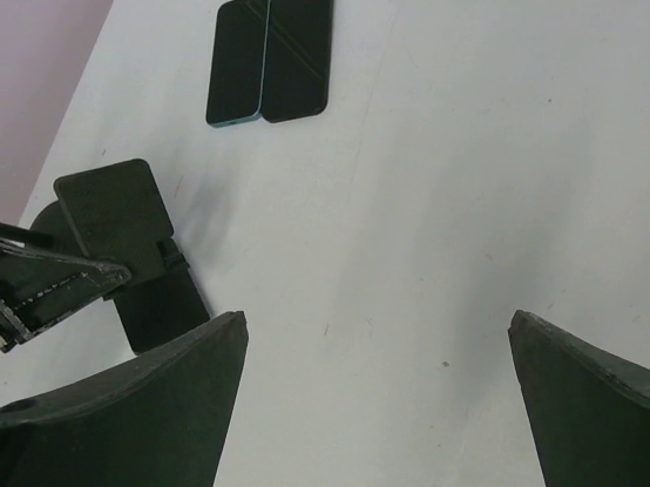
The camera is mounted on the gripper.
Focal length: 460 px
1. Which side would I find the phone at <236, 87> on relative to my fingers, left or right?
left
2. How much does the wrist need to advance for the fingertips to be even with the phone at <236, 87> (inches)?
14.4
